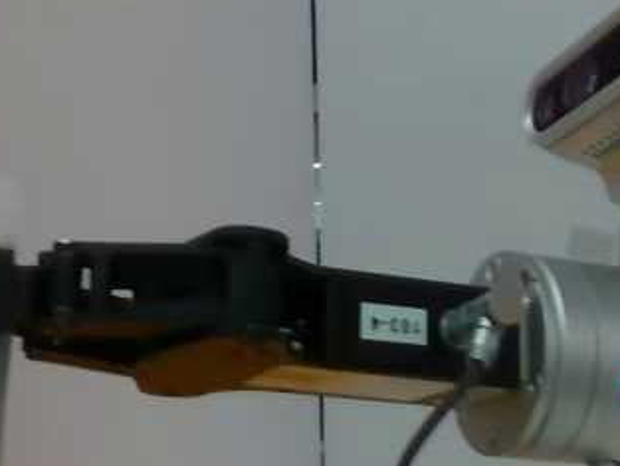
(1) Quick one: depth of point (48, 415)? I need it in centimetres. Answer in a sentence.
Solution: Point (48, 415) sits about 62.4 cm away.
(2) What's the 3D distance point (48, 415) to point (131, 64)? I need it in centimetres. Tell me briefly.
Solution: Just about 20.6 cm.
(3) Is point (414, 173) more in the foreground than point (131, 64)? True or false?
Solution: false
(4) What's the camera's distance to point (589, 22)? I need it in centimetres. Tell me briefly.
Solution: 76.9 cm from the camera.
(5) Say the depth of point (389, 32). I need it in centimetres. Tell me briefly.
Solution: Close to 83.4 cm.
